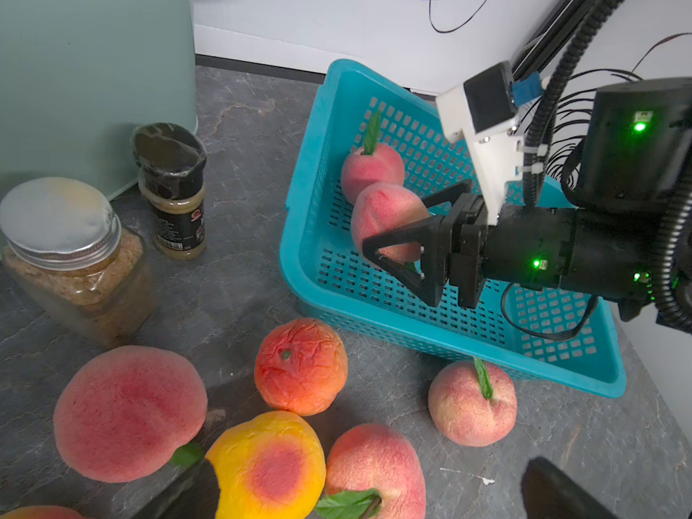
Sweeping your gaze from the left side of the picture, which of the brown-filled jar at 169,152 or the pink-red peach at 472,420 would you notice later?
the pink-red peach
If the brown-filled jar at 169,152 is struck on the side facing away from the pink-red peach at 472,420, which way does it get knocked from the camera's view, right or left?
right
Which of the pink-red peach at 472,420 or the brown-filled jar at 169,152 survives longer if the picture is cropped downward from its top?
the pink-red peach
